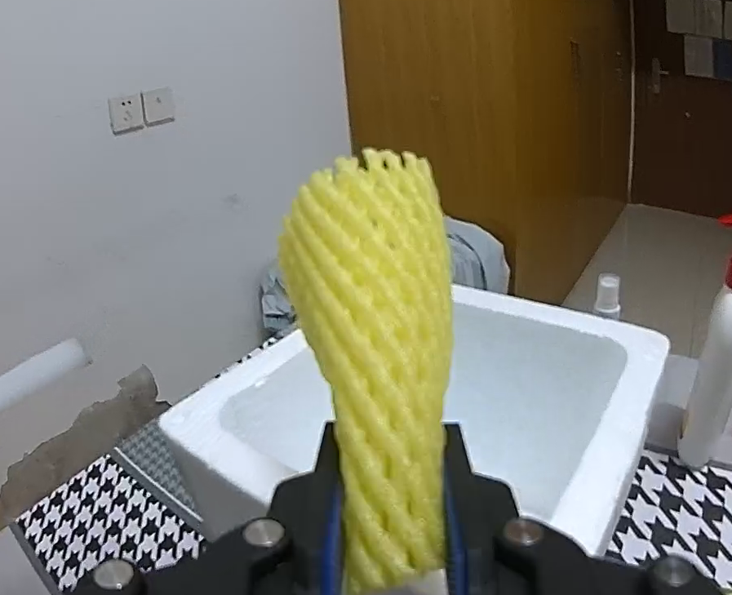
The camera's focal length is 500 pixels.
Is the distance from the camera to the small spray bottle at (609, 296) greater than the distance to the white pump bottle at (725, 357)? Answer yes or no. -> Yes
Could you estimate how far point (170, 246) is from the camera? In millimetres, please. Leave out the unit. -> 1198
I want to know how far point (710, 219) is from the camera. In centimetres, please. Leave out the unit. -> 306.1
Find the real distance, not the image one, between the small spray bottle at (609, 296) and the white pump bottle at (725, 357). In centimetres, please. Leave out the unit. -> 10.7
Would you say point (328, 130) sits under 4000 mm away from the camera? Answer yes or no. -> Yes
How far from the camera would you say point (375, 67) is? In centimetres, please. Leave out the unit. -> 149.3
